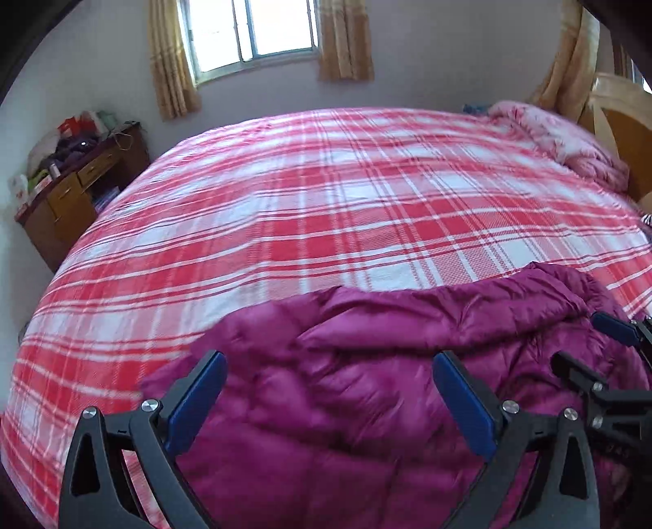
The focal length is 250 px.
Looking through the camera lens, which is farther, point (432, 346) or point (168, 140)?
point (168, 140)

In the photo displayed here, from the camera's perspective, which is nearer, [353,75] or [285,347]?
[285,347]

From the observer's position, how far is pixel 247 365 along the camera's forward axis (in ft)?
0.498

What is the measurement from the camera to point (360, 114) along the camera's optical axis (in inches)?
29.54

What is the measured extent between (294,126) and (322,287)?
670 mm

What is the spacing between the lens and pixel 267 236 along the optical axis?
0.298 meters

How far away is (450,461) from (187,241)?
37.9 centimetres

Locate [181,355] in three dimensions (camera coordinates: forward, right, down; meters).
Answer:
(0.197, -0.134, 0.069)

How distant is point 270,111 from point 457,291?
1.822 meters

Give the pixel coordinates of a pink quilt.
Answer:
(571, 142)

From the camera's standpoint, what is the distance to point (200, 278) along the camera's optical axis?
262 mm

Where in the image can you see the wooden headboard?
(623, 121)

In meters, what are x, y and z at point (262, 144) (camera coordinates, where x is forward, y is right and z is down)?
(0.581, -0.172, -0.355)

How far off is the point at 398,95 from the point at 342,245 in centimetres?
169.0

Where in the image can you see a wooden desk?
(73, 195)

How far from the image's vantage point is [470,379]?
0.081m

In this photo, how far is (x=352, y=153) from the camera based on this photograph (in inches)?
18.31

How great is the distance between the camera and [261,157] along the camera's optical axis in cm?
50.7

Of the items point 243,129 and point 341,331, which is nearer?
point 341,331

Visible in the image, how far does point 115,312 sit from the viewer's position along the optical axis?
23.8 cm

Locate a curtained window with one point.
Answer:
(253, 32)
